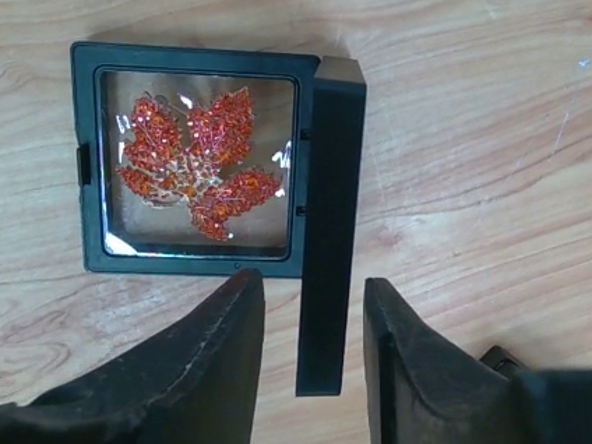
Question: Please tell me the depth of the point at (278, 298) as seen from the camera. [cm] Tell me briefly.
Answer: Measured from the camera, the point at (278, 298) is 20.5 cm away.

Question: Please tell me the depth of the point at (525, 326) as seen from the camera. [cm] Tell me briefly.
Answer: Measured from the camera, the point at (525, 326) is 21.2 cm away.

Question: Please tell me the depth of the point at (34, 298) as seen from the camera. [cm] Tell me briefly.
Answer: Measured from the camera, the point at (34, 298) is 20.3 cm away.

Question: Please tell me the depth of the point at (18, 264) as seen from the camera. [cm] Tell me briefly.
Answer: Measured from the camera, the point at (18, 264) is 19.9 cm away.

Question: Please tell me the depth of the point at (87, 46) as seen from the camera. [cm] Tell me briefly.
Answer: Measured from the camera, the point at (87, 46) is 17.0 cm away.

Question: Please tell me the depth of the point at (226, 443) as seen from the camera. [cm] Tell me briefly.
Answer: Measured from the camera, the point at (226, 443) is 10.4 cm away.

